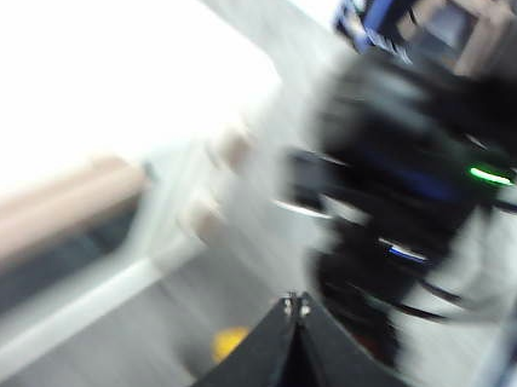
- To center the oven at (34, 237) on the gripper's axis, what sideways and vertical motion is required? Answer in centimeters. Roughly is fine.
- The alignment correction needed for the oven at (34, 237) in the tool frame is 11 cm to the left and 2 cm down.
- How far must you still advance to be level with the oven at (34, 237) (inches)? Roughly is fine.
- In the gripper's forward direction, the gap from the tips to the oven at (34, 237) measures 4 in.
